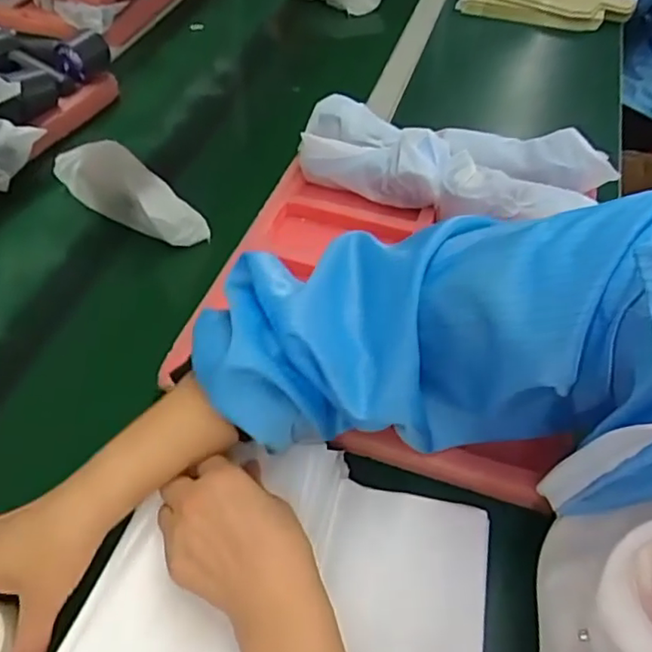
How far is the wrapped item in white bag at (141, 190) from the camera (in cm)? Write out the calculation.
Edge pixels: (72, 148), (185, 246)
Actual size ≈ 16.4 cm
Apparent size = sqrt((185 - 72)^2 + (246 - 148)^2) = 150 px
Focal length ≈ 600 px
Distance = focal length * actual size / apparent size = 600 * 16.4 / 150 = 65.6 cm
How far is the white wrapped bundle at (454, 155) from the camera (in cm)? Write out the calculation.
Edge pixels: (301, 136), (616, 180)
Actual size ≈ 34.2 cm
Apparent size = sqrt((616 - 301)^2 + (180 - 136)^2) = 318 px
Distance = focal length * actual size / apparent size = 600 * 34.2 / 318 = 64.5 cm
